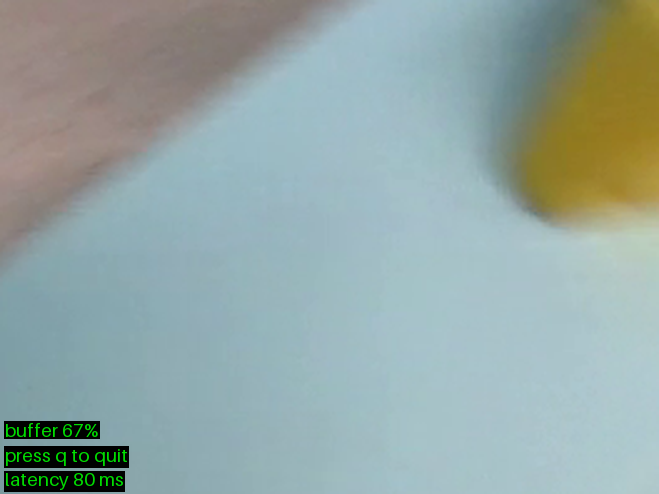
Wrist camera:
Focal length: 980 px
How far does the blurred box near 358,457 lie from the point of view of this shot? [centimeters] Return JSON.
{"estimate_cm": 14.4}
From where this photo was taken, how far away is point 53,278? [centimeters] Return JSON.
{"estimate_cm": 16.4}
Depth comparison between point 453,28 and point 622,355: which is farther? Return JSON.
{"estimate": "point 453,28"}
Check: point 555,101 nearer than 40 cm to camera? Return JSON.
{"estimate": true}
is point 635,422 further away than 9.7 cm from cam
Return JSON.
{"estimate": true}
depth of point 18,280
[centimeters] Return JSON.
{"estimate_cm": 16.5}
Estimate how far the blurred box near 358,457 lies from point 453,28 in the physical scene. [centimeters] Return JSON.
{"estimate_cm": 8.6}
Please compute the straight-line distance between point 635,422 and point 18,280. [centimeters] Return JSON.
{"estimate_cm": 10.3}
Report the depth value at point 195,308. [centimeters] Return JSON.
{"estimate_cm": 15.9}
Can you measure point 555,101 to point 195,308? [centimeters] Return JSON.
{"estimate_cm": 6.8}
